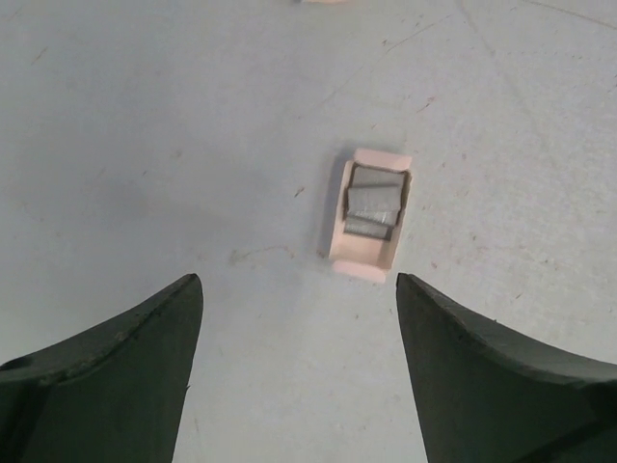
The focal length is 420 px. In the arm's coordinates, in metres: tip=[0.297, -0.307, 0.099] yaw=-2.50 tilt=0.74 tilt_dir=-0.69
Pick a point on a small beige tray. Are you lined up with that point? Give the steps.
Small beige tray: pixel (362, 256)
Where the gripper would land if lowered straight down: (333, 239)
Error right in the picture ≈ 0.016 m
Error up in the picture ≈ -0.009 m
Picture right, in the arm's axes = (cos(yaw), sin(yaw)) = (cos(-2.50), sin(-2.50)) = (-0.801, -0.598)
Picture up, in the arm's axes = (-sin(yaw), cos(yaw)) = (0.598, -0.801)
Move = error right × picture right + error up × picture up = 0.016 × (-0.801, -0.598) + (-0.009) × (0.598, -0.801) = (-0.018, -0.002) m
Target = tip + move = (0.297, -0.307) + (-0.018, -0.002) = (0.279, -0.309) m
Distance to move = √((-0.018)² + (-0.002)²) = 0.018 m
Lined up (within 0.02 m)? 0.018 < 0.02, so yes
